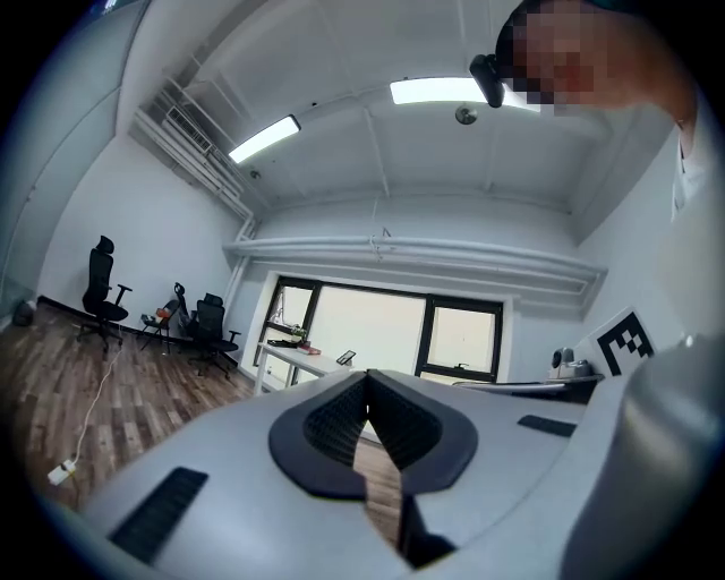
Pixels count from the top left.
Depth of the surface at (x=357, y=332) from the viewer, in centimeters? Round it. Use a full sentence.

The distance from the camera to the surface at (x=357, y=332) is 230 cm.

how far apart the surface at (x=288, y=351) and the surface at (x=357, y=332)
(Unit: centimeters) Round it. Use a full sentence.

The straight-line distance between the surface at (x=288, y=351) and the surface at (x=357, y=332) is 96 cm.

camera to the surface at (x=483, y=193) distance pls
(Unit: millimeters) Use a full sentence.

The estimated depth of the surface at (x=483, y=193) from the camera is 1861 mm.

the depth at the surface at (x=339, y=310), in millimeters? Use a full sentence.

The surface at (x=339, y=310) lies at roughly 2486 mm from the camera.

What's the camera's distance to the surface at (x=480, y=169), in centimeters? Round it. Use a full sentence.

The camera is separated from the surface at (x=480, y=169) by 166 cm.

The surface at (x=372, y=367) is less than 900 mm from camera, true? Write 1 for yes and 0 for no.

0

